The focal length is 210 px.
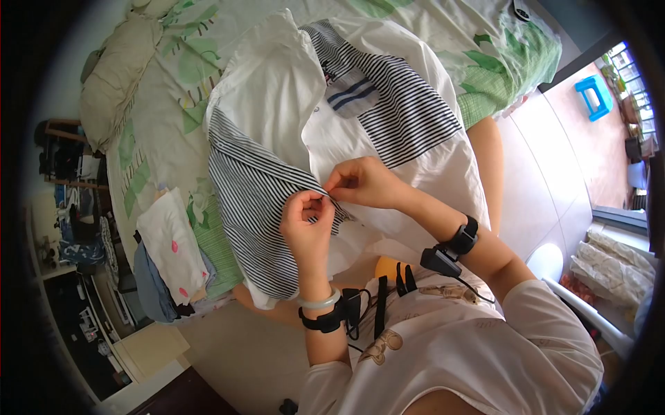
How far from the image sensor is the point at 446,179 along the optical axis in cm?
32.2

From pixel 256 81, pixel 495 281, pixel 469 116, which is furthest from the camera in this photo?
pixel 256 81

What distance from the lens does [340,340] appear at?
312 mm

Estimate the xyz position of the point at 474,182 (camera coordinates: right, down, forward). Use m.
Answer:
(0.221, -0.035, 0.298)

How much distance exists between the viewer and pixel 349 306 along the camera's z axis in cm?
32.0

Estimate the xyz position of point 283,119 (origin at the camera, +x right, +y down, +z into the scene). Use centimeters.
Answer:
(-9.8, -14.5, 33.5)

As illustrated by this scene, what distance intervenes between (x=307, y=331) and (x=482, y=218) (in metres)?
0.36

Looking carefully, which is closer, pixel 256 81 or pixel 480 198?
pixel 480 198

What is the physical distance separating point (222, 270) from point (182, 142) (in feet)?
1.13

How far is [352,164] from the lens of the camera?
28.7 centimetres

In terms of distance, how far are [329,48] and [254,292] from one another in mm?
459

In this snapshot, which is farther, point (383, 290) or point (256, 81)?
point (383, 290)

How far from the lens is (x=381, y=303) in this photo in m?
0.44

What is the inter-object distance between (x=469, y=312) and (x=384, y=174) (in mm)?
297

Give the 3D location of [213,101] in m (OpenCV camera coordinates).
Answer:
(-0.276, -0.223, 0.361)

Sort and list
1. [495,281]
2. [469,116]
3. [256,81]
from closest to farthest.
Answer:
[495,281], [469,116], [256,81]

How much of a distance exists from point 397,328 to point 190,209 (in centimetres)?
52.0

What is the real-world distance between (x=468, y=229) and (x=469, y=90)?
9.00 inches

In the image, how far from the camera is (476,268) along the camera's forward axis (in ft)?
0.91

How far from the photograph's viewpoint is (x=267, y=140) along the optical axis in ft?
1.14

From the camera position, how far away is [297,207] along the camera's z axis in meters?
0.29

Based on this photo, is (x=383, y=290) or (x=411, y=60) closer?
(x=411, y=60)

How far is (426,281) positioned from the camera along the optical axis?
1.368 feet
